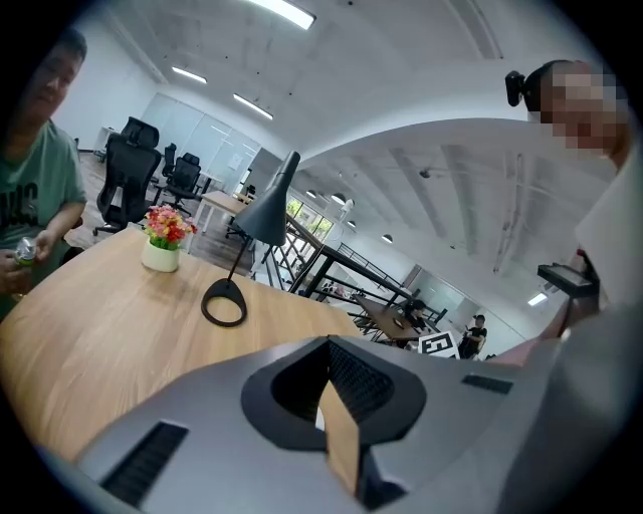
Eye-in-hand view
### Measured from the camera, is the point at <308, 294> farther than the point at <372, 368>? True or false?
True.

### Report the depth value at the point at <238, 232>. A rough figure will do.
~2.8 metres.

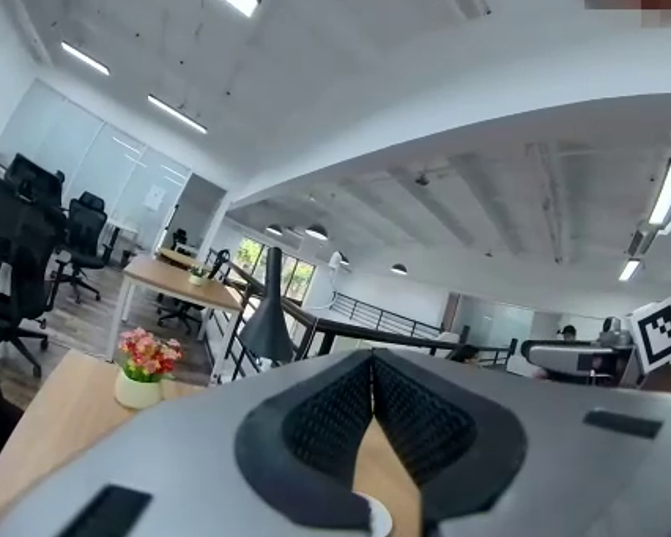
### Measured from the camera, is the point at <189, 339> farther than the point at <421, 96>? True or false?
True.

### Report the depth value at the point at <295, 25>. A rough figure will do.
~1.8 metres.

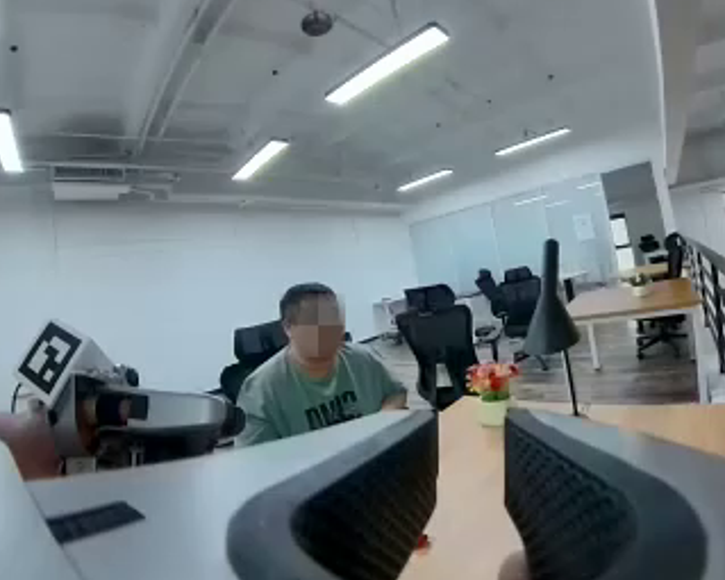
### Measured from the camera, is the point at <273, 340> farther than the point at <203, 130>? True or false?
False.

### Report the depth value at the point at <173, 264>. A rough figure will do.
~4.9 metres.

